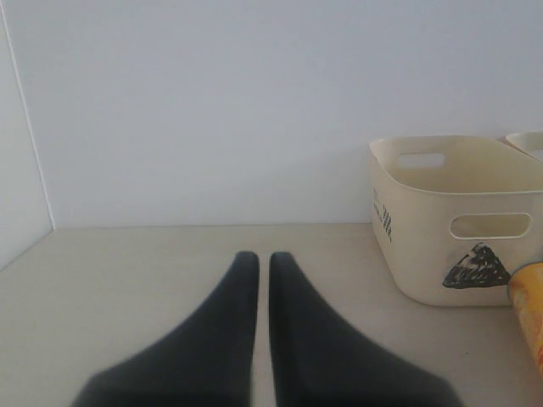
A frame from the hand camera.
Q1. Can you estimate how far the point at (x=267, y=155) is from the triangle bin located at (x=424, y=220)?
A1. ~0.238m

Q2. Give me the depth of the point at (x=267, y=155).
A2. ~0.514m

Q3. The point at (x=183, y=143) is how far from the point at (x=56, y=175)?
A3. ~0.174m

